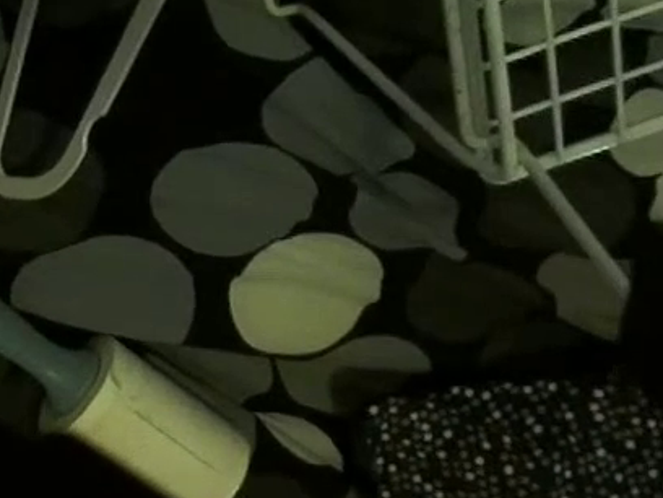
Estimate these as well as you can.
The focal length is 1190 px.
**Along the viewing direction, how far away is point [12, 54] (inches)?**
21.6 inches

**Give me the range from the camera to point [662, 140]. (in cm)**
71.7 centimeters

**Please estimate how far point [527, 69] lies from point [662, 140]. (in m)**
0.092 meters

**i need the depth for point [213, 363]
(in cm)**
67.9 centimeters

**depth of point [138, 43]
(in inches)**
21.7 inches

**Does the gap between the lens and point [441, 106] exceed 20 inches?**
Yes

